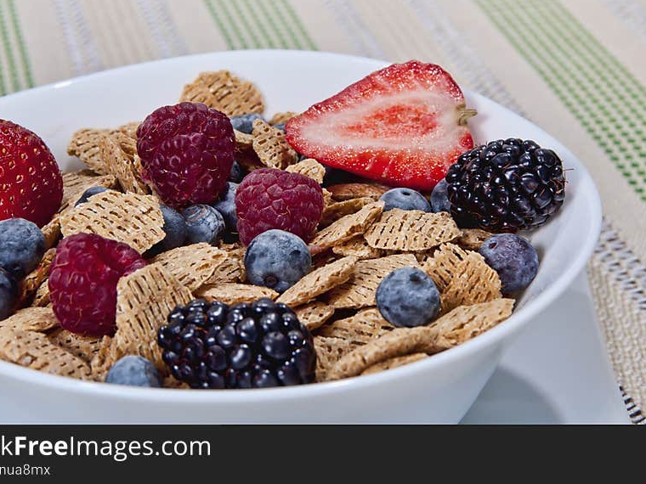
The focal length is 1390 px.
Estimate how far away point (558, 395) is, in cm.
31.7
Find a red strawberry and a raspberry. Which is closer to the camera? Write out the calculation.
Red strawberry: pixel (389, 126), depth ≈ 34.1 cm
Raspberry: pixel (89, 282), depth ≈ 27.3 cm
Comparison: 27.3 < 34.1
Answer: raspberry
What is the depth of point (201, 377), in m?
0.256
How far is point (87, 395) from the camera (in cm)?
25.0
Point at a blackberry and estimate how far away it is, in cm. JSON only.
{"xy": [236, 345], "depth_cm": 25.6}
